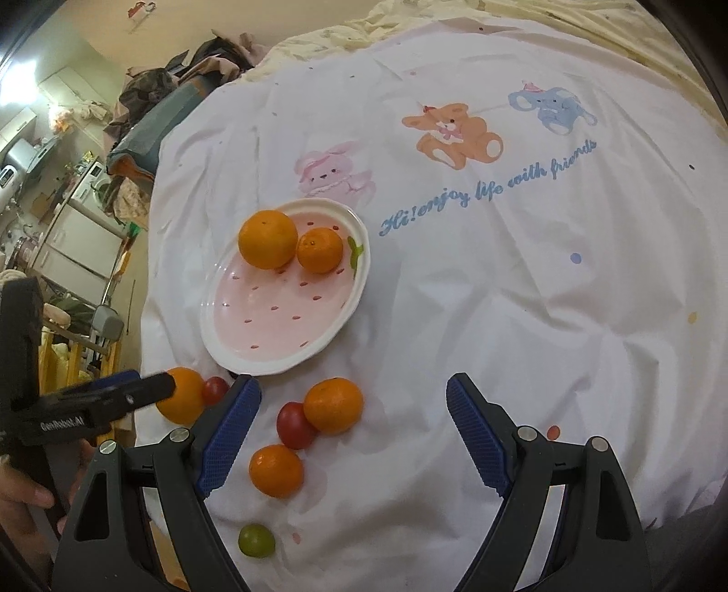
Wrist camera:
Q: In this picture, how far from the camera is the pink dotted plate at x=218, y=345?
A: 1.2 inches B: 10.0 inches C: 2.4 inches D: 4.9 inches
A: B: 10.0 inches
Q: Give the 3D distance separating the spot at x=417, y=324 and the small mandarin at x=319, y=249.
A: 1.7 inches B: 4.3 inches C: 2.7 inches
A: B: 4.3 inches
Q: How much farther into the scene does the small mandarin at x=319, y=249 lie than the spot at x=417, y=324?
A: 1.1 inches B: 1.8 inches
A: B: 1.8 inches
Q: Guess how far the spot at x=143, y=329 is from the lens.
A: 4.6 inches B: 7.6 inches C: 12.8 inches D: 21.4 inches
A: C: 12.8 inches
Q: Relative to the camera, is the white cartoon-print cloth at x=455, y=136 nearer than the spot at x=153, y=450?
A: No B: Yes
A: A: No
